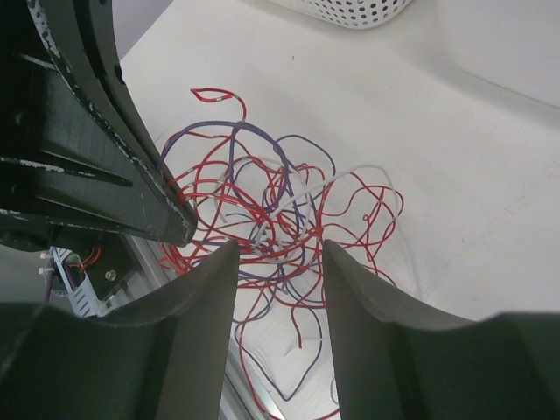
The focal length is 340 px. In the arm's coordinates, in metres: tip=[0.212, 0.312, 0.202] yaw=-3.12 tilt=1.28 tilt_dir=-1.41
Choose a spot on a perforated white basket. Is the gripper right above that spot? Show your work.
Perforated white basket: at (351, 13)
Going straight down, the gripper lands at: (364, 296)
Offset right in the picture: about 0.019 m, ignoring height (the point only appears left of the landing spot because of the viewpoint)
Offset up in the picture: about 0.290 m
Picture right, in the arm's axes = (cos(yaw), sin(yaw)) = (cos(-3.12), sin(-3.12)) = (-1.000, -0.022)
Picture up, in the arm's axes = (-sin(yaw), cos(yaw)) = (0.022, -1.000)
Move = offset right * picture right + offset up * picture up = 0.019 * (-1.000, -0.022) + 0.290 * (0.022, -1.000) = (-0.013, -0.290) m
Goal = tip + move = (0.212, 0.312) + (-0.013, -0.290) = (0.199, 0.022) m
Length of the move = sqrt((-0.013)^2 + (-0.290)^2) = 0.290 m
Lined up (within 0.02 m)? 0.290 >= 0.02, so no
